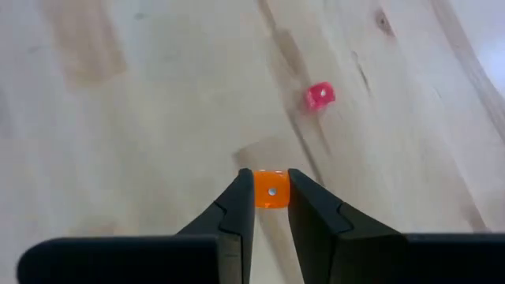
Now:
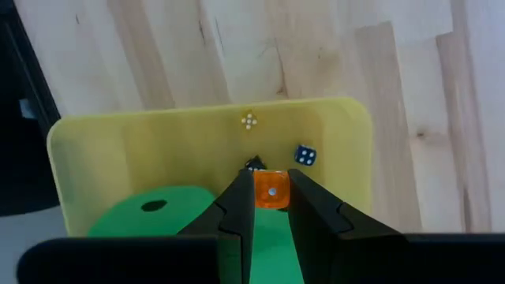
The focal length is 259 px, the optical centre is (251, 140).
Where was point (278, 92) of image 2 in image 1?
out of view
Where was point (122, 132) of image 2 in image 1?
out of view
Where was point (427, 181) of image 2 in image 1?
out of view
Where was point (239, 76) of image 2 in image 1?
out of view
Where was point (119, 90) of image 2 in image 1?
out of view
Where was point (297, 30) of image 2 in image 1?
out of view
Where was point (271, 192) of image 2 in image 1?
moved
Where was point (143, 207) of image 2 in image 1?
out of view
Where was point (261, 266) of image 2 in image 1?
out of view
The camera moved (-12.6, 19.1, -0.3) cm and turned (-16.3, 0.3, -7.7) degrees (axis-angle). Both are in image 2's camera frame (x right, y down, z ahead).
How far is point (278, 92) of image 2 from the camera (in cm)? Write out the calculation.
Match in image 1: out of view, so can't triangulate
Depth by eye ≈ 20.6 cm
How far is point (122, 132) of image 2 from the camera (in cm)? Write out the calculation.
Match in image 1: out of view, so can't triangulate
Depth by eye ≈ 21.5 cm
